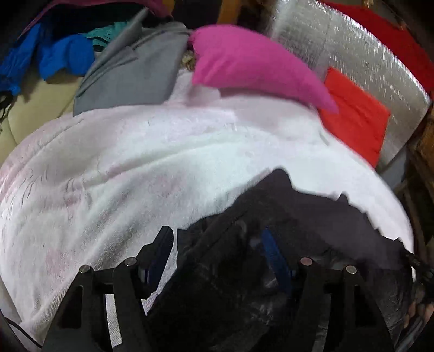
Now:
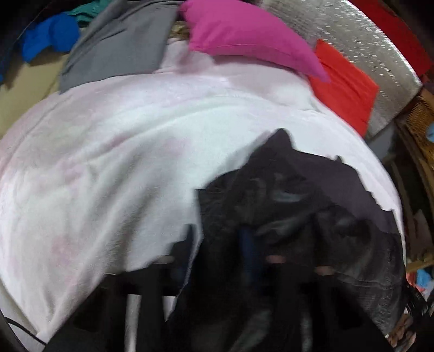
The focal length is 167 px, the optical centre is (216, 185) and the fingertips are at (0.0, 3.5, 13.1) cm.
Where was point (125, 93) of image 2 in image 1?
[130, 124]
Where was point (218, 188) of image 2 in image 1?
[198, 229]
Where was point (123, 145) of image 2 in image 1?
[118, 178]
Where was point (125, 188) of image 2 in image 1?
[113, 219]
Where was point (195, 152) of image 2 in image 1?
[184, 191]
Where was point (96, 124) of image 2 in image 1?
[98, 153]
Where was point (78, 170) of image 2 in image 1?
[76, 195]
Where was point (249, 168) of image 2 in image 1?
[232, 211]
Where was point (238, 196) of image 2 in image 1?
[215, 240]
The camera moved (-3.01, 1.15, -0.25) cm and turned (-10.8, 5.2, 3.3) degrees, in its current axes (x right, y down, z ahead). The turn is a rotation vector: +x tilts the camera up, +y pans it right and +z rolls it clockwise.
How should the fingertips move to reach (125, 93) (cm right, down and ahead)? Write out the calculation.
In image 1: (130, 124)
Lens distortion: too large to triangulate
Depth ≈ 22.6 cm
Right of the camera ≈ -15.7 cm
Down from the camera ≈ -16.2 cm
From the fingertips = (right, down, depth) - fingertips = (-15.7, -16.2, 22.6) - (0.0, 3.5, 13.1) = (-15.7, -19.7, 9.5) cm
Between the fingers? no
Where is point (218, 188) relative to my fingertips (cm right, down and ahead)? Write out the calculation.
In image 1: (198, 229)
Lens distortion: small
Without the rotation = (198, 229) rotated by (10.8, -5.2, -3.3) degrees = (185, 198)
Shift in x = 185 - 218 = -33 px
Pixels from centre = 185 - 216 = -31 px
Depth = (focal length · move right - pixels from centre · move ahead) / shift = (167 · (-3.01) - (-31) · (-0.25)) / (-33) = (-502.67 - 7.75) / (-33) = -510.42 / (-33) = 15.5 cm
Right of the camera = (x - centre x) · depth / focal length = (218 - 216) · 15.5 / 167 = 0.2 cm
Down from the camera = (y - centre y) · depth / focal length = (188 - 185) · 15.5 / 167 = 0.3 cm
From the fingertips = (right, down, depth) - fingertips = (0.2, 0.3, 15.5) - (0.0, 3.5, 13.1) = (0.2, -3.2, 2.4) cm
Between the fingers? no
